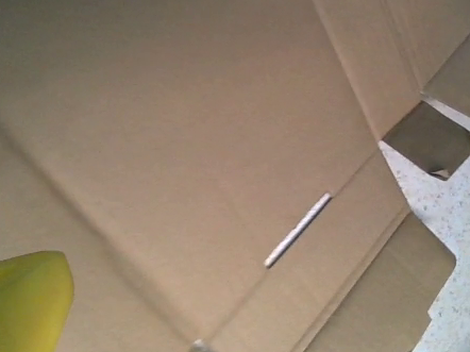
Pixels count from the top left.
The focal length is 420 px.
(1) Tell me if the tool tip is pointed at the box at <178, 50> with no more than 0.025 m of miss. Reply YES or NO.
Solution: NO
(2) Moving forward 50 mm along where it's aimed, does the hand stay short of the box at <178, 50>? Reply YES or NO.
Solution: YES
